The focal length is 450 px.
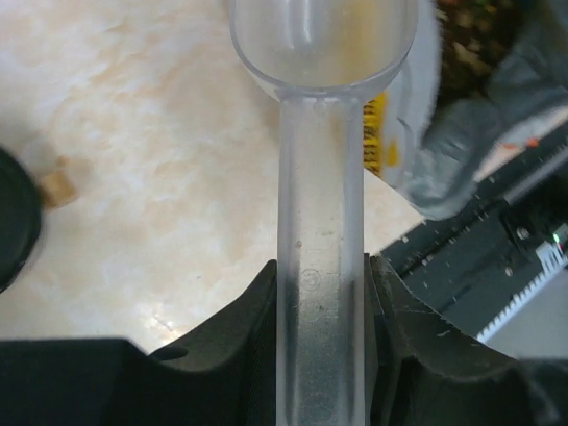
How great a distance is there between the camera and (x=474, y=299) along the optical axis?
1.697 ft

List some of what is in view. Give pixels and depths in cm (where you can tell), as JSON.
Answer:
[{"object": "clear plastic scoop", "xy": [326, 22]}, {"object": "small wooden block", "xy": [59, 183], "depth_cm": 34.8}]

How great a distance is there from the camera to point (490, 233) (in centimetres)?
53.7

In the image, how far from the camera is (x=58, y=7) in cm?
39.3

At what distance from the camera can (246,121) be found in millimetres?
443

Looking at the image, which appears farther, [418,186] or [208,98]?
[208,98]

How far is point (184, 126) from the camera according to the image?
1.386ft

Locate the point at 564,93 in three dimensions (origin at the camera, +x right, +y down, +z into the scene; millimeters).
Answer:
(179, -77, 270)

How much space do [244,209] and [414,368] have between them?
375 millimetres

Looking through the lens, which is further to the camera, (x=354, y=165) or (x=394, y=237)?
(x=394, y=237)

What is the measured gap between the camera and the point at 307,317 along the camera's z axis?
0.390 feet

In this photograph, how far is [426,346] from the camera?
0.267 feet

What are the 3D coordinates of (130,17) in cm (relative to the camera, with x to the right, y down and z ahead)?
(-13.5, -17.5, 41.3)

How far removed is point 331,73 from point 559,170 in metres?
0.585

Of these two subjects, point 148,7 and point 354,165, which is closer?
point 354,165

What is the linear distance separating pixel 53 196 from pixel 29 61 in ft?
0.404

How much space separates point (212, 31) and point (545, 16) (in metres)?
0.292

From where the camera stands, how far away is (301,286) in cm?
12.0
